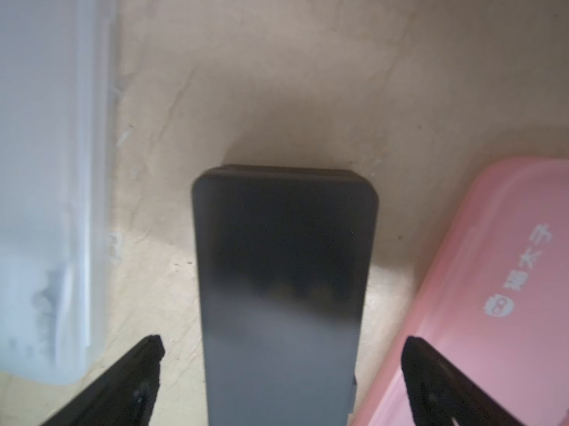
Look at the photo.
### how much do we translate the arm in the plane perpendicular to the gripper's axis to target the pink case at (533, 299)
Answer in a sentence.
Slide 9.8 cm to the right and 1.3 cm up.

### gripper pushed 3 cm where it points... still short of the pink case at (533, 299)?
Nope

